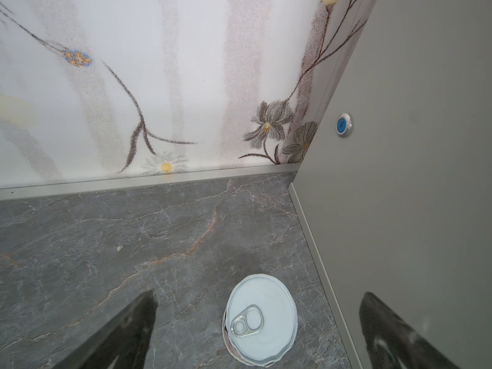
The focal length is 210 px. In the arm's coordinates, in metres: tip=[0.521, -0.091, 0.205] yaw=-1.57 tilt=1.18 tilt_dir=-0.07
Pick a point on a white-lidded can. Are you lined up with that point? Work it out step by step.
White-lidded can: at (259, 327)
Where the gripper would land if it went straight down: (230, 337)
Gap right in the image ≈ 0.028 m
Gap up in the image ≈ 0.008 m
Image right, in the arm's axes = (cos(yaw), sin(yaw)) = (cos(-1.57), sin(-1.57)) = (0.001, -1.000)
Image up, in the arm's axes = (-sin(yaw), cos(yaw)) = (1.000, 0.001)
Move = gap right × image right + gap up × image up = 0.028 × (0.001, -1.000) + 0.008 × (1.000, 0.001) = (0.008, -0.028) m
New position = tip + move = (0.521, -0.091) + (0.008, -0.028) = (0.529, -0.119) m
Length of the move = √(0.008² + (-0.028)²) = 0.029 m
Lined up (within 0.02 m)? 0.029 ≥ 0.02, so no
